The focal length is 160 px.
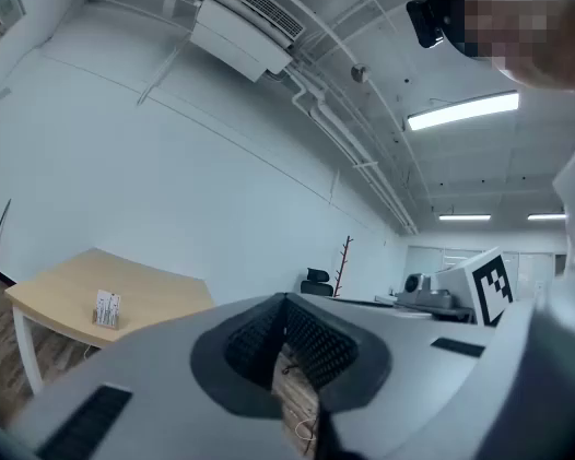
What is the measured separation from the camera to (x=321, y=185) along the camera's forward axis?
209.1 centimetres

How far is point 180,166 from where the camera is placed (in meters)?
1.137

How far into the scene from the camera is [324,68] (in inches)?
53.44

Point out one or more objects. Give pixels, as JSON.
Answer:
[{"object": "white card", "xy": [107, 305]}]

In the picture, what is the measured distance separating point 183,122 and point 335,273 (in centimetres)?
256.5

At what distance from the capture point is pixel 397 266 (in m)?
3.964

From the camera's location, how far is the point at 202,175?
4.104 feet

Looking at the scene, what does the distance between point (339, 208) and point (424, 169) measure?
217.3cm

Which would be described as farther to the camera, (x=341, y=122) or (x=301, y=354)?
(x=341, y=122)

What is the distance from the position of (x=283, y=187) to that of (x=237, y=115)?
0.892 metres

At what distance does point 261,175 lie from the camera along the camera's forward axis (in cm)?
157.5

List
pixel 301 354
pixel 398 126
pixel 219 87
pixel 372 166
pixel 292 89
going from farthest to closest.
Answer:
1. pixel 372 166
2. pixel 292 89
3. pixel 398 126
4. pixel 219 87
5. pixel 301 354

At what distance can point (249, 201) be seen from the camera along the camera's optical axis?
5.011 feet

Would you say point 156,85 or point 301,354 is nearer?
point 301,354

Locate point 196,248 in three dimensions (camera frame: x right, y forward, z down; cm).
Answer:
(-76.3, 128.2, 16.9)

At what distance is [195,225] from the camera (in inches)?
49.58

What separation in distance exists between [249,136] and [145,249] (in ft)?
4.556

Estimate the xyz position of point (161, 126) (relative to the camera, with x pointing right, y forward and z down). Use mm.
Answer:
(-1041, 985, -832)
